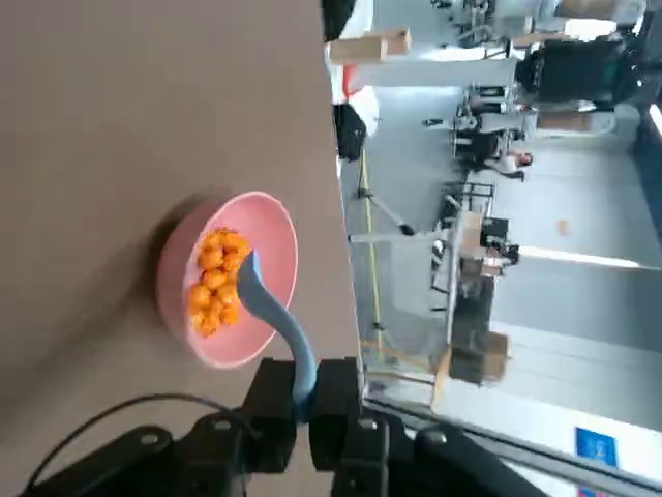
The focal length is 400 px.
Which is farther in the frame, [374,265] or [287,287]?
[374,265]

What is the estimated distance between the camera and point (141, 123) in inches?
10.27

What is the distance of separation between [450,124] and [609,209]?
5.283 metres

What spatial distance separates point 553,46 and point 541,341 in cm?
401.7

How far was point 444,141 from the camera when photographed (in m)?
5.511

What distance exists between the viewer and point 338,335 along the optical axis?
2.177 feet

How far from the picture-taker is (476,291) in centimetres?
263.7

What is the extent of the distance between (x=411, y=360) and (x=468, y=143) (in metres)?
4.564

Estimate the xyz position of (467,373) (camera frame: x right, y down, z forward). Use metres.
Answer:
(1.007, 0.913, 3.025)

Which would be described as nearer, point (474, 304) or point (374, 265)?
point (474, 304)

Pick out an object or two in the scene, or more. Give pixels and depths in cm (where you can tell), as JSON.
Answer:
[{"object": "pink bowl", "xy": [271, 250], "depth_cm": 35.8}, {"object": "popcorn", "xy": [216, 280], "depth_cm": 31.8}, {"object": "spoon", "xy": [273, 311]}]

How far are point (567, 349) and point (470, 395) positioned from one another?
1721mm

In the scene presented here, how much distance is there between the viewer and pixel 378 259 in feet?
9.380

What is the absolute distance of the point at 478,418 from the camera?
363.7 cm

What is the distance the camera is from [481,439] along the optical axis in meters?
0.756

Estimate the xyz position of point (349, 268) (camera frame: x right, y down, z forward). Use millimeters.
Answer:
(25, 26, 665)

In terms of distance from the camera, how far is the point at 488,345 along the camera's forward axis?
2.937 meters

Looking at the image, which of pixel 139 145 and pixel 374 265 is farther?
pixel 374 265
